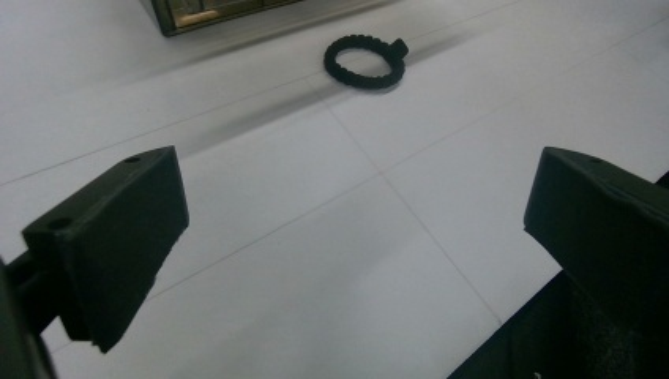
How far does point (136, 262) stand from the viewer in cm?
7.0

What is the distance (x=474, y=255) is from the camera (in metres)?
0.194

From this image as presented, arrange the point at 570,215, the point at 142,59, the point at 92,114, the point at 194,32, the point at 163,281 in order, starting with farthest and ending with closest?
1. the point at 194,32
2. the point at 142,59
3. the point at 92,114
4. the point at 163,281
5. the point at 570,215

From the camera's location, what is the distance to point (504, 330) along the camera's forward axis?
7.26 inches

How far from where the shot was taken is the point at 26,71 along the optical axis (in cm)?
21.1

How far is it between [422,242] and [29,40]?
283mm

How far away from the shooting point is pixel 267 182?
0.196m

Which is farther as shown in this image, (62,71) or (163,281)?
(62,71)

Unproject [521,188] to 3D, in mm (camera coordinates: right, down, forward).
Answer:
(125, 0, 224)

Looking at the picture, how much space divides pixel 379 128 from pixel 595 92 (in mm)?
207

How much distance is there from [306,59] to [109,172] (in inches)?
8.09

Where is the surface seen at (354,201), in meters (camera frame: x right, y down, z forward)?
(0.012, 0.007, 0.199)

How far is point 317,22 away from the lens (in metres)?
0.278

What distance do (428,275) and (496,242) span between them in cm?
5.1

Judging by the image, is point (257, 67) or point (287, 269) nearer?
point (287, 269)

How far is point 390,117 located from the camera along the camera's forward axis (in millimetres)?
236

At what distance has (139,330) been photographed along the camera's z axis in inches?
5.82

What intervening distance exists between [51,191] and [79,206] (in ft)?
0.498

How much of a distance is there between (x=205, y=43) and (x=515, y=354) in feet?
0.920

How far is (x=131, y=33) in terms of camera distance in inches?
9.49

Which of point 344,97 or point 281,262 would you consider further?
point 344,97

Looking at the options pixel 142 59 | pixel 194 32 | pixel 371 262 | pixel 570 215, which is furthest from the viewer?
pixel 194 32

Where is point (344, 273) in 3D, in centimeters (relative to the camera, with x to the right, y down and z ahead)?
(0.6, 4.4, 17.6)
